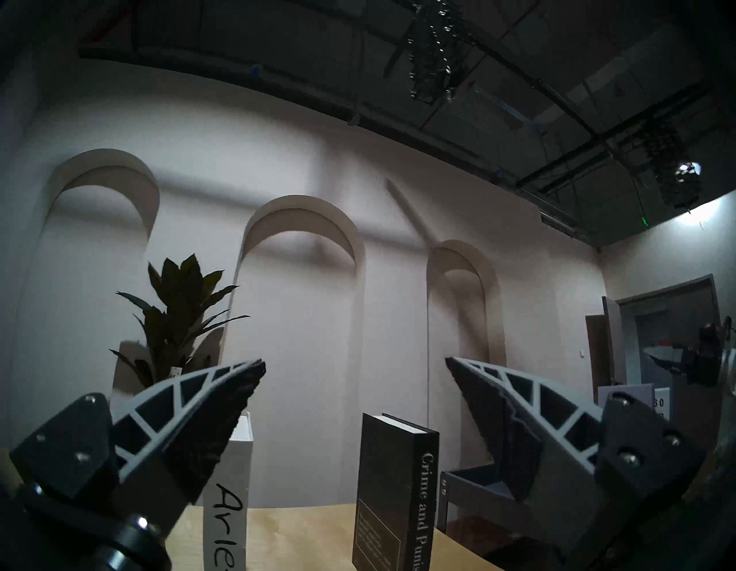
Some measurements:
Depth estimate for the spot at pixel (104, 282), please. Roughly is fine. 1.4 meters
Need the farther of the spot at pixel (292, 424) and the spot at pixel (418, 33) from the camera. the spot at pixel (292, 424)
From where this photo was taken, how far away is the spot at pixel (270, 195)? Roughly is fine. 1.7 meters
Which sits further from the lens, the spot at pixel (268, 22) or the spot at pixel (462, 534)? the spot at pixel (268, 22)
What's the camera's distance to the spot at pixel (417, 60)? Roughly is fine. 1.1 meters
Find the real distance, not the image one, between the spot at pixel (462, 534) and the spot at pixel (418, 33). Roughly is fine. 2.8 meters
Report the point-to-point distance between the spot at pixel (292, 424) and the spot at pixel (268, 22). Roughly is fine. 4.2 meters
